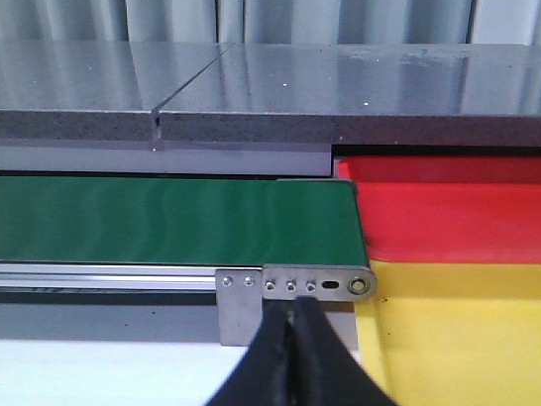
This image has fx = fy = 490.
Operator: what's the side-to-side gap from the fingers to the yellow tray at (490, 352)
Answer in centimetres. A rough figure will do. Just the number. Count left as positive.
Robot: -14
Operator: In the end effector frame, what up/down move lines me up with the yellow tray at (490, 352)? Answer in centimetres. A rough figure will do. Just the number. Count down as positive.
Robot: 16
Operator: If the hand keeps moving straight where it points, how far until the fingertips are level with the yellow tray at (490, 352)? Answer in centimetres. A rough figure will do. Just the number.
Robot: 20
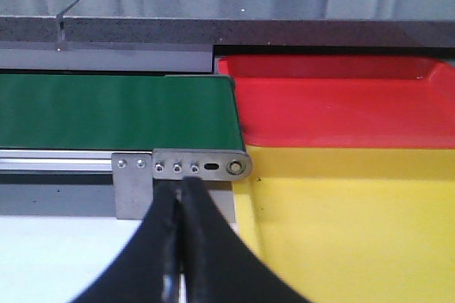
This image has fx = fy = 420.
Operator: what's the side-to-side gap from the fingers to the yellow tray at (352, 225)
Answer in centimetres. A rough figure will do. Just the number. Count left as positive.
Robot: -14
Operator: In the end effector frame, what up/down move lines me up with the yellow tray at (352, 225)? Answer in centimetres. A rough figure will do. Just the number. Use signs: + is down.
Robot: 16
Operator: If the hand keeps moving straight where it points, how far until the fingertips are level with the yellow tray at (352, 225)? Answer in centimetres. A rough figure will do. Just the number.
Robot: 20
